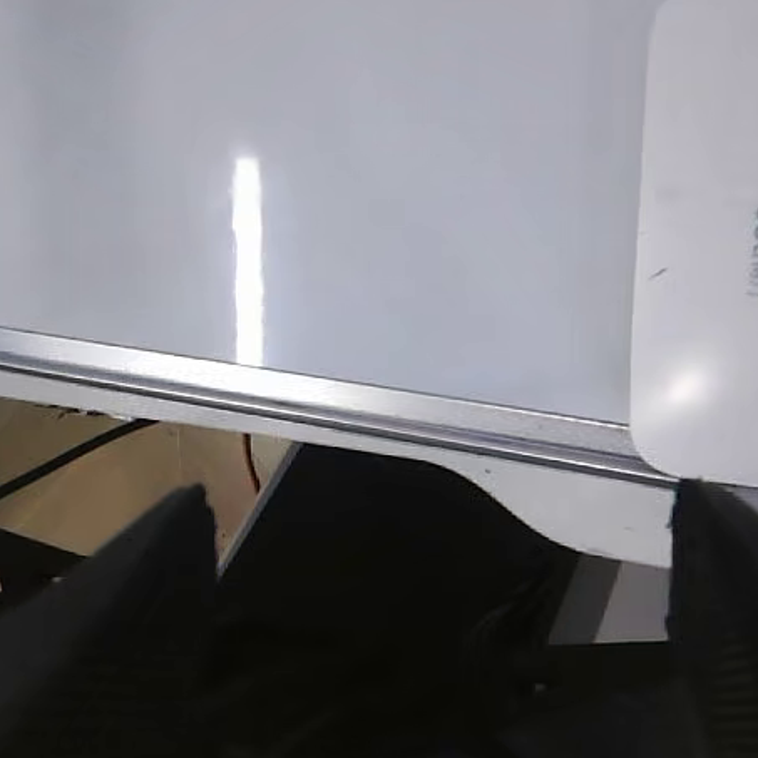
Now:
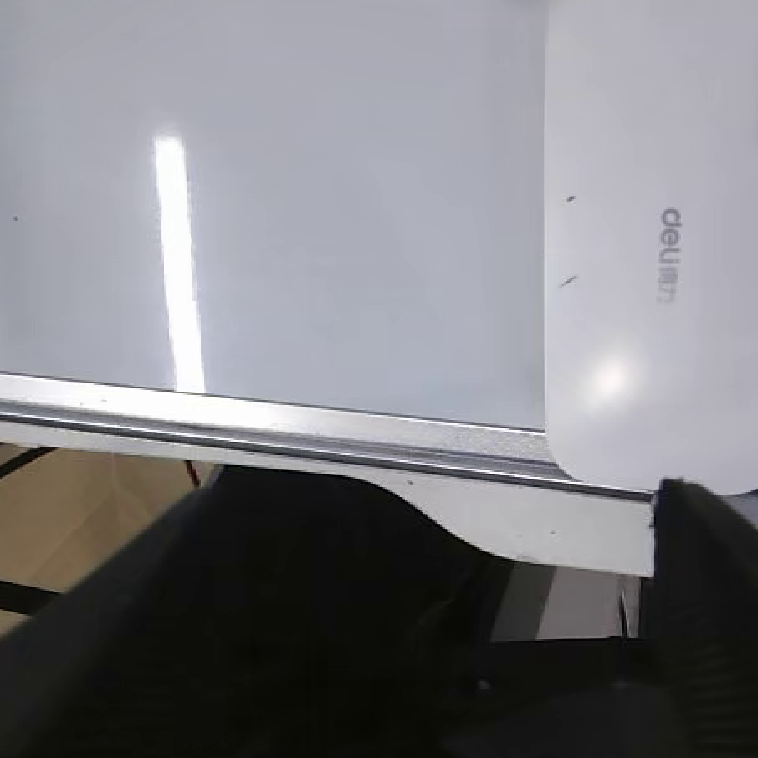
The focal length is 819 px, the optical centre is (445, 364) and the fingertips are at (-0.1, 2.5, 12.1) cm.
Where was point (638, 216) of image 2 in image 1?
[732, 212]
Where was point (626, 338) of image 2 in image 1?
[713, 335]
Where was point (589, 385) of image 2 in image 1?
[672, 381]
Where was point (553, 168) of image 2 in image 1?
[650, 160]
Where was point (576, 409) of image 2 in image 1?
[661, 404]
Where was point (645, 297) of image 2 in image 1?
[734, 292]
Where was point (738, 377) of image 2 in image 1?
out of view
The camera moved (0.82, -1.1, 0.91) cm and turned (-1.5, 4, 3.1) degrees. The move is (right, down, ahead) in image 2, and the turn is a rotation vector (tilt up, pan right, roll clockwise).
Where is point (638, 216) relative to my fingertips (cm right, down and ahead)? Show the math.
In image 1: (732, 212)
Lens distortion: small
With the camera's turn undone = (732, 212) rotated by (1.5, -4, -3.1) degrees = (662, 180)
Disparity in y = 180 - 216 = -36 px
Pixels from centre = 180 - 364 = -184 px
Depth = (focal length × move down - pixels from centre × move ahead) / disparity = (819 × (-1.1) - (-184) × 0.91) / (-36) = (-900.9 - (-167.44)) / (-36) = -733.46 / (-36) = 20.4 cm
Right of the camera = (x - centre x) × depth / focal length = (638 - 445) × 20.4 / 819 = 4.8 cm
Down from the camera = (y - centre y) × depth / focal length = (216 - 364) × 20.4 / 819 = -3.7 cm
Offset = (right, down, depth) - fingertips = (4.8, -3.7, 20.4) - (-0.1, 2.5, 12.1) = (4.9, -6.2, 8.3) cm
Between the fingers? no
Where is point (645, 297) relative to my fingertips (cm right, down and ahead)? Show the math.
In image 1: (734, 292)
Lens distortion: small
With the camera's turn undone = (734, 292) rotated by (1.5, -4, -3.1) degrees = (667, 258)
Disparity in y = 258 - 297 = -39 px
Pixels from centre = 258 - 364 = -106 px
Depth = (focal length × move down - pixels from centre × move ahead) / disparity = (819 × (-1.1) - (-106) × 0.91) / (-39) = (-900.9 - (-96.46)) / (-39) = -804.44 / (-39) = 20.6 cm
Right of the camera = (x - centre x) × depth / focal length = (645 - 445) × 20.6 / 819 = 5.0 cm
Down from the camera = (y - centre y) × depth / focal length = (297 - 364) × 20.6 / 819 = -1.7 cm
Offset = (right, down, depth) - fingertips = (5.0, -1.7, 20.6) - (-0.1, 2.5, 12.1) = (5.1, -4.2, 8.5) cm
Between the fingers? no
